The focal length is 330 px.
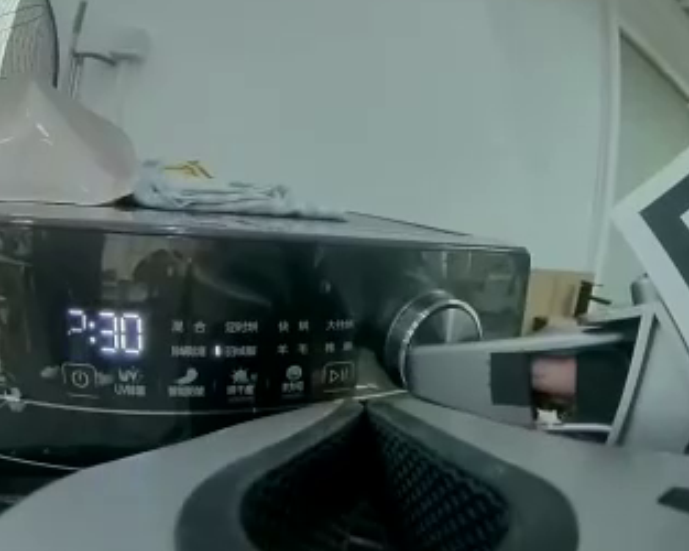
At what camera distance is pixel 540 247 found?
1.28 m

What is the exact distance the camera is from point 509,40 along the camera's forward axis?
3.283 feet

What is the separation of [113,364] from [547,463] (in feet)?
0.58

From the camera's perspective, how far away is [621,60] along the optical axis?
137.8 cm

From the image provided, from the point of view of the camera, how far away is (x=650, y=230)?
6.9cm

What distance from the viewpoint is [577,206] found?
1331 mm

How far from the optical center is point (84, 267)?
0.13 m

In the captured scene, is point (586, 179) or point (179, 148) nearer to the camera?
point (179, 148)

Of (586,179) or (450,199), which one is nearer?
(450,199)

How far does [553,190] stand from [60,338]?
5.123 feet

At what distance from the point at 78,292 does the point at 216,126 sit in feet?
2.56

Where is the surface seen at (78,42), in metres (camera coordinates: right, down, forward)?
(-0.671, -0.558, 0.583)

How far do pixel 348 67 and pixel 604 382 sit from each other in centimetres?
99.1

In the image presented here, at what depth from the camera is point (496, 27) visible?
0.97 metres

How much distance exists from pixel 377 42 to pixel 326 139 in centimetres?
34.7

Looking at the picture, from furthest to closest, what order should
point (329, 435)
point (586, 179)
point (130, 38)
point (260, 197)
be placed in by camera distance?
1. point (586, 179)
2. point (130, 38)
3. point (260, 197)
4. point (329, 435)

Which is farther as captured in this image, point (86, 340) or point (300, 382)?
point (300, 382)

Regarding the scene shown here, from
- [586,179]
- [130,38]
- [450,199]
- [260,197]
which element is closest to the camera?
[260,197]

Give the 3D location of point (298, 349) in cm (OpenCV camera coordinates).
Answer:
(-2.5, 4.0, 17.6)

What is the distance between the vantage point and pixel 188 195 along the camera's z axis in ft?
0.83

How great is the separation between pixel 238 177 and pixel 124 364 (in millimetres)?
769

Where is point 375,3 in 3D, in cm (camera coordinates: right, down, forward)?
(8.9, -82.0, 81.5)

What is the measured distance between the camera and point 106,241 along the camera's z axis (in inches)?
5.34
